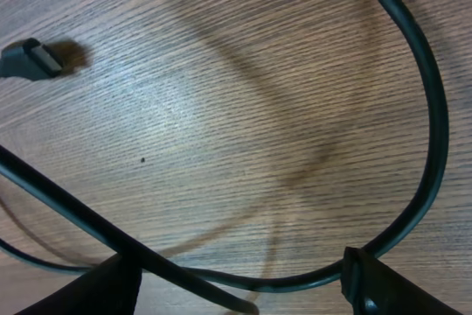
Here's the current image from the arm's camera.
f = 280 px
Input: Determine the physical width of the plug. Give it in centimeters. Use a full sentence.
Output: For the plug, the width is 3.3 centimetres.
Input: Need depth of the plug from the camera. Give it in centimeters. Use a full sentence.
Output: The plug sits 15.2 centimetres from the camera.
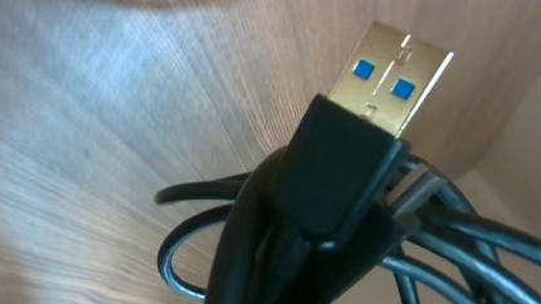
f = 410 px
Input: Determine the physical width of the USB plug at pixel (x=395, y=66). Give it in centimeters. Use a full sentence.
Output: For the USB plug at pixel (x=395, y=66), the width is 1.9 centimetres.
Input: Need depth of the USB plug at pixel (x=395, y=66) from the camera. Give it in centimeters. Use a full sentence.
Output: The USB plug at pixel (x=395, y=66) sits 9.3 centimetres from the camera.
